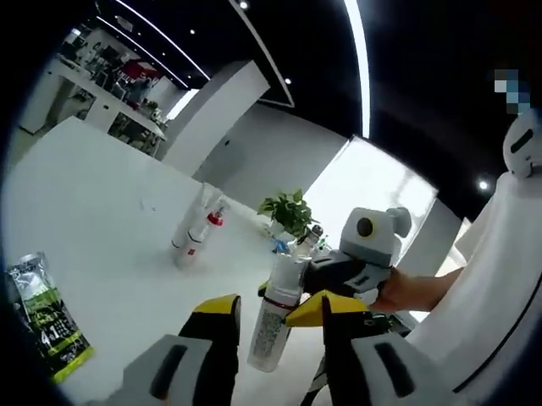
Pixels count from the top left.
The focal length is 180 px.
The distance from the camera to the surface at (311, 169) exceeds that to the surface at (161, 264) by 8.0 feet.
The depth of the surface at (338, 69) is 5.6 feet.
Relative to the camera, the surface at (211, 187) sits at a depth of 1.1 feet.
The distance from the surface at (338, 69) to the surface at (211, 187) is 8.2 feet.
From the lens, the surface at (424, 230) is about 6.4 feet away.
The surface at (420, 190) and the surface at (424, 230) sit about 2.0 feet from each other.
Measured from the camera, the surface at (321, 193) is 8.6 feet away.
